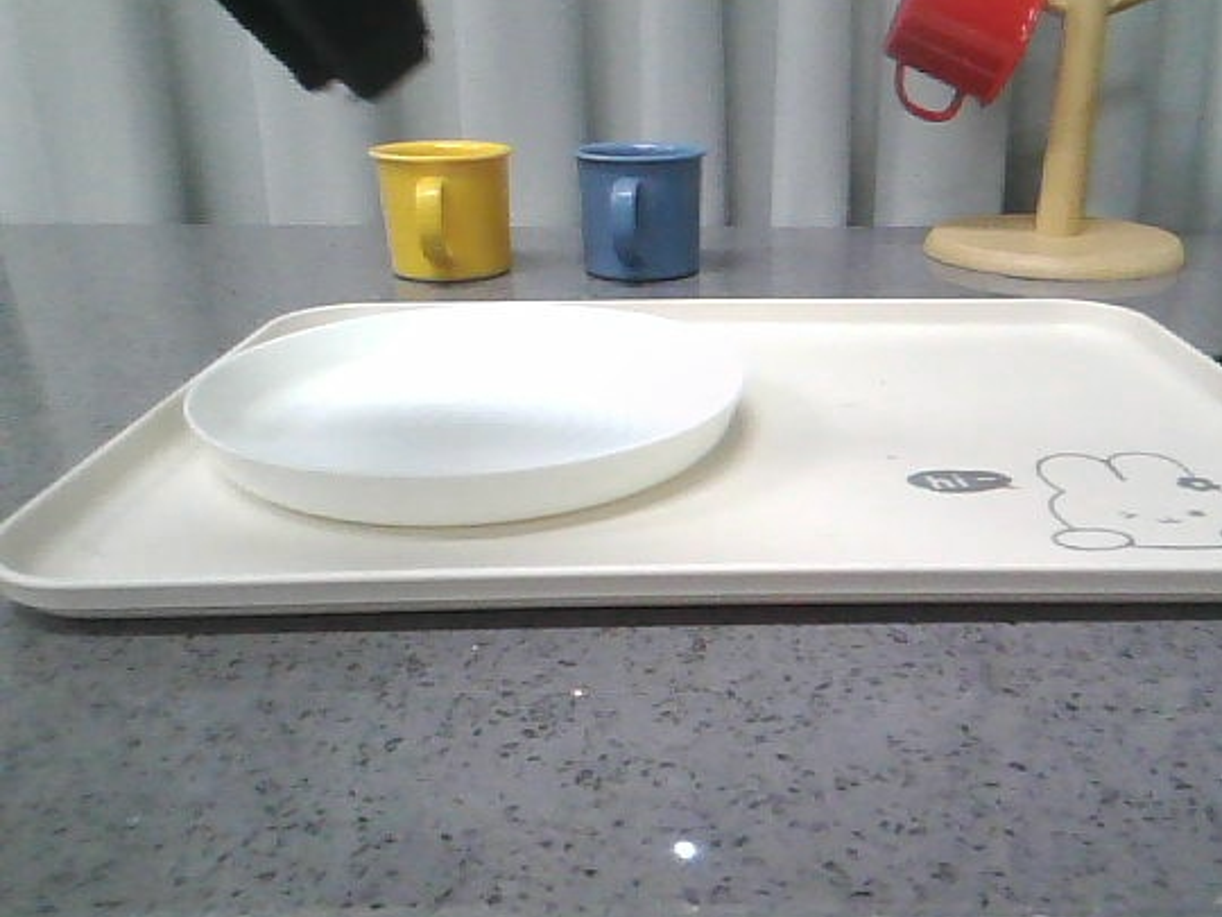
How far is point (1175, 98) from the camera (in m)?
0.796
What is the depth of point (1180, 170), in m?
0.815
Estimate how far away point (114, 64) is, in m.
0.738
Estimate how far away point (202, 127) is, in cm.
81.5
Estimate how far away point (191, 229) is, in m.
0.794
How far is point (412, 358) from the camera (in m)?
0.450
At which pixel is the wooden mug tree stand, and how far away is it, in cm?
(1062, 241), 66.7 cm
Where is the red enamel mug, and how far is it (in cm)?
(967, 35), 61.0 cm
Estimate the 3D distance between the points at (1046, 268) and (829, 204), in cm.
19.9
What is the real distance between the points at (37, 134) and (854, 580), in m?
0.742
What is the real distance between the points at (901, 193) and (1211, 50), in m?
0.252
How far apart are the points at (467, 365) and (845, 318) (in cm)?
17.0
